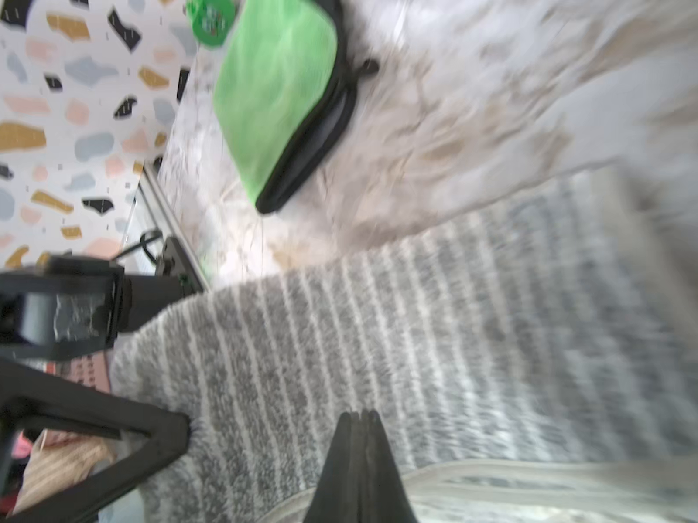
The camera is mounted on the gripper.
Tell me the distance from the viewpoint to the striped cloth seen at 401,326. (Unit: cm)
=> 15.7
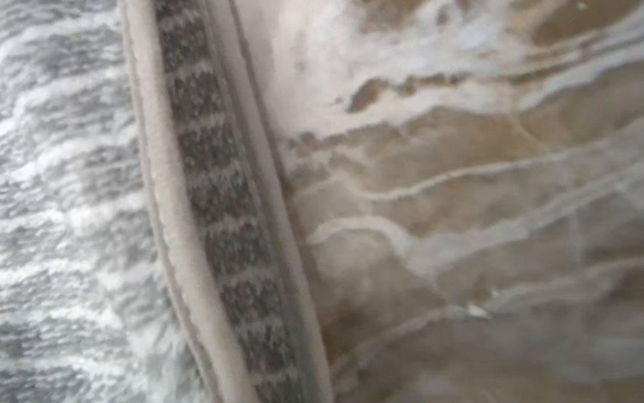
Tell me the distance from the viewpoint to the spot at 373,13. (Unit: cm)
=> 11.3
